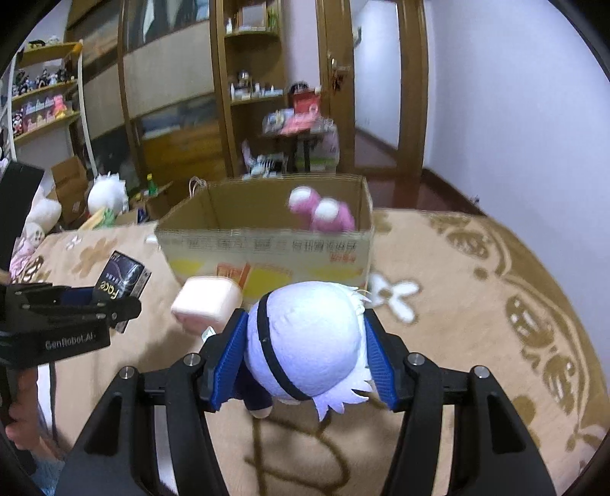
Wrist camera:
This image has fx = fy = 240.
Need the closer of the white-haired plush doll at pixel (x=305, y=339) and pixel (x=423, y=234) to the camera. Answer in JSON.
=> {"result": "white-haired plush doll at pixel (x=305, y=339)"}
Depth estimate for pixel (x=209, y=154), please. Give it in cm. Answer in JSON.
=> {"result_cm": 129.1}
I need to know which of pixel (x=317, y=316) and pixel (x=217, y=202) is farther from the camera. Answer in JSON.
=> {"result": "pixel (x=217, y=202)"}
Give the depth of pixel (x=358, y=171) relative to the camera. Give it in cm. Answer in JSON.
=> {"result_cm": 193.5}
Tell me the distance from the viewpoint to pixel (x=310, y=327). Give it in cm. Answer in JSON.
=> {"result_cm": 9.5}
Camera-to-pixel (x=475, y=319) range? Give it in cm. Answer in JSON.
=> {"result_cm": 21.9}
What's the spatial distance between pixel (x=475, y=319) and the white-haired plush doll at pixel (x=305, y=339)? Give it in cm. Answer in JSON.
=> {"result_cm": 24.5}
